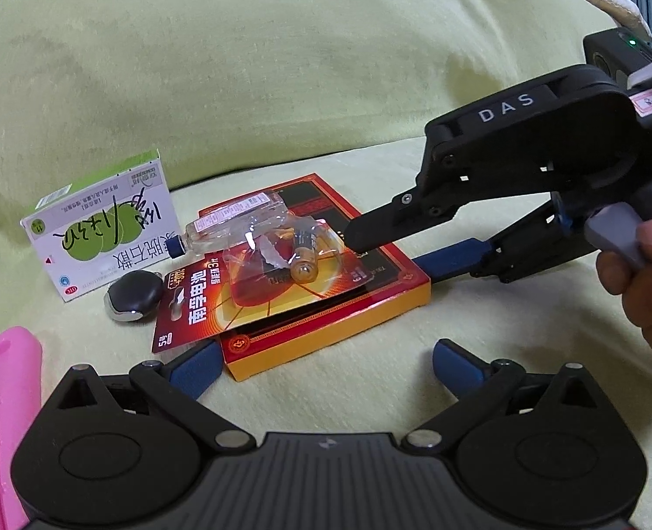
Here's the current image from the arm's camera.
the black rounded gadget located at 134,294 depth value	17.8 centimetres.
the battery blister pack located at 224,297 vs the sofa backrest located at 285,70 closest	The battery blister pack.
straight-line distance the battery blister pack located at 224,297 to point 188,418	10.5 centimetres.
